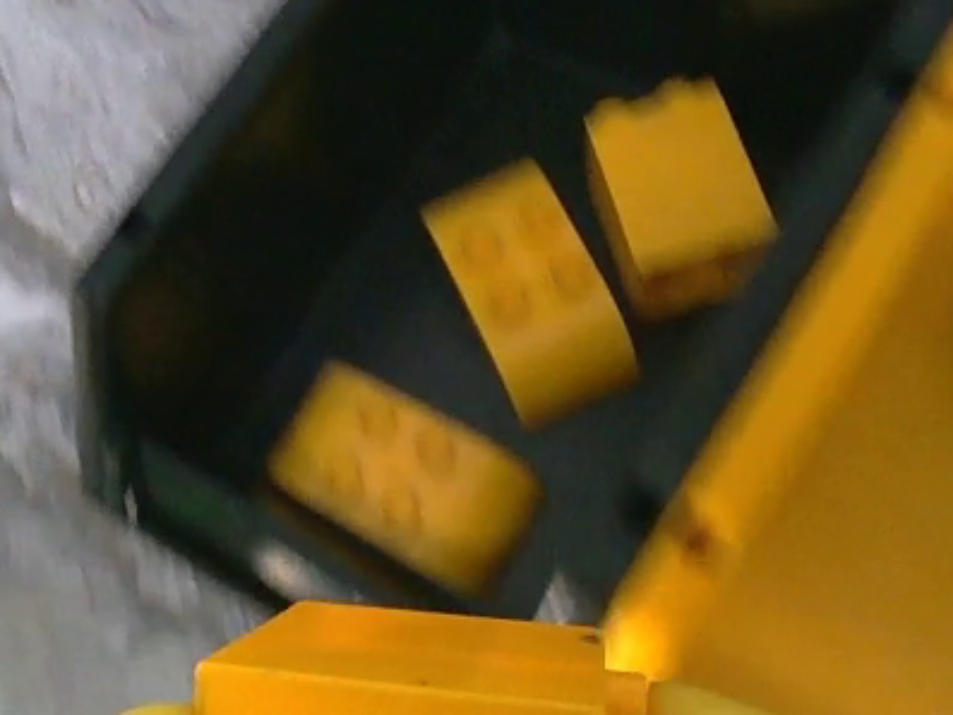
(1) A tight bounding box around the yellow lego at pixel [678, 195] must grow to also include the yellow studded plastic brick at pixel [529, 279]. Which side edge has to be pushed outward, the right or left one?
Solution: left
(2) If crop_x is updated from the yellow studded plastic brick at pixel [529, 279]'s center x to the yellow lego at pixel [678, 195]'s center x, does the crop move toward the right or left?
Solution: right
